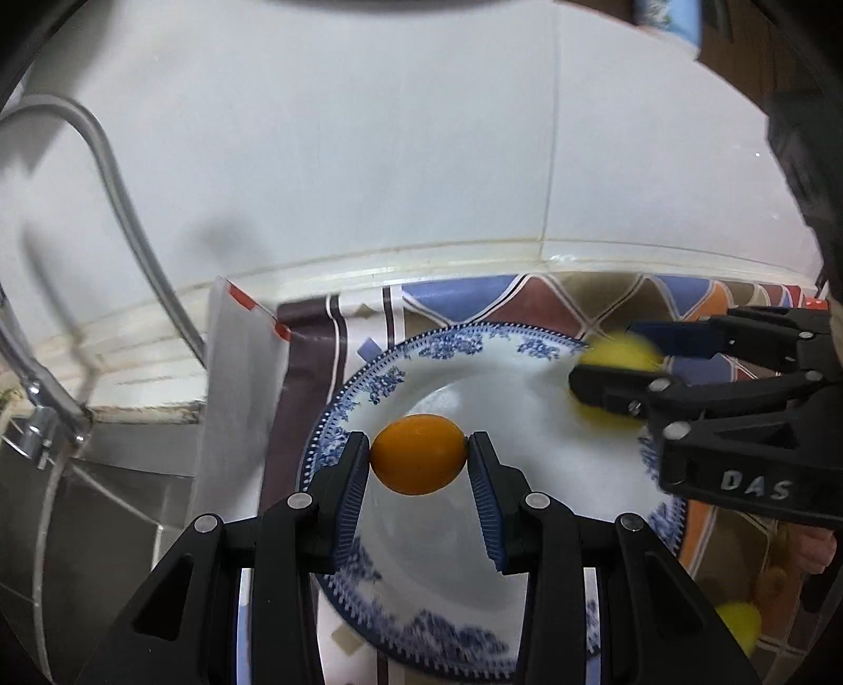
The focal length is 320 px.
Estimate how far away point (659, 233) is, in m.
0.213
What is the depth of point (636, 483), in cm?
14.4
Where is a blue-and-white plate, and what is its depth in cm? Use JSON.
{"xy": [420, 588], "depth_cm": 12.2}
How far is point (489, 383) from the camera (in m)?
0.205
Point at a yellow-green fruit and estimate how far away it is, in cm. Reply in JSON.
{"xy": [627, 350], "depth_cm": 12.9}
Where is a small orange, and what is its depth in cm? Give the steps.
Pixel: (417, 455)
Edge pixels: (377, 475), (462, 432)
Apparent size = sqrt((462 - 377)**2 + (475 - 432)**2) = 95 px
Actual size ~ 3.3 cm
Depth = focal length * actual size / apparent size = 320 * 3.3 / 95 = 11.1 cm
